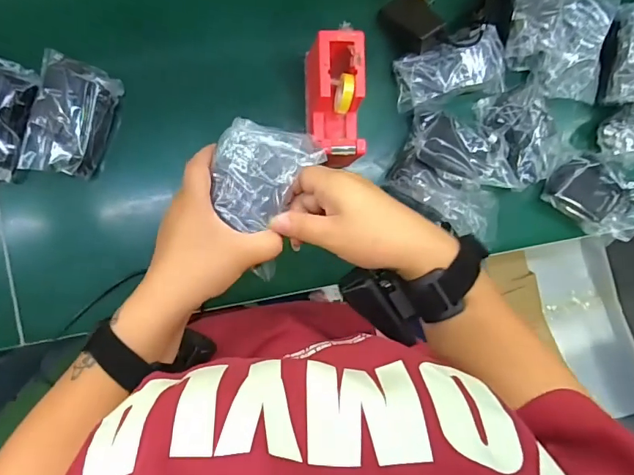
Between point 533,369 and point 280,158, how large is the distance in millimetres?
223

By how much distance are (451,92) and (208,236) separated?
36.1 cm

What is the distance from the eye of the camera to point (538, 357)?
312 millimetres

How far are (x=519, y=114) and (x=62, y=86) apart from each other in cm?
50.8

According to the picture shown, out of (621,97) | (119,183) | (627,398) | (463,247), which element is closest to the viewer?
(463,247)

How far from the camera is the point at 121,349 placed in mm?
298

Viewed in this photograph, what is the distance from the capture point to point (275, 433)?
0.685ft

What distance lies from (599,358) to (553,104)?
70.2 cm

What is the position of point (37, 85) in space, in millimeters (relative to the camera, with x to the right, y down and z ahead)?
(-301, -163, 468)

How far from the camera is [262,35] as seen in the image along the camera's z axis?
600mm

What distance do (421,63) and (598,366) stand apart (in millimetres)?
903

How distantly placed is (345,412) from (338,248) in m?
0.12

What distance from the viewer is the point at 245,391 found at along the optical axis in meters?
0.22

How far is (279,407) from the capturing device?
221 mm

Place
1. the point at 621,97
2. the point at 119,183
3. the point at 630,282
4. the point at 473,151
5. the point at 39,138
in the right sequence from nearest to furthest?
the point at 39,138
the point at 473,151
the point at 621,97
the point at 119,183
the point at 630,282

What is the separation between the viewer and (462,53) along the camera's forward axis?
0.54 metres

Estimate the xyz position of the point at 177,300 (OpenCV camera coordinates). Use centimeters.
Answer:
(-9.6, 4.3, 30.8)

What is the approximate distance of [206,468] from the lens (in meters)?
0.19

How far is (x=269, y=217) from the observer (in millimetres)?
337

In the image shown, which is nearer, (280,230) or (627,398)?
(280,230)

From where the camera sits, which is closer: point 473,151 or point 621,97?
point 473,151

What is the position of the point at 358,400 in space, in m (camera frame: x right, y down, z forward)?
(0.020, 0.081, 0.228)
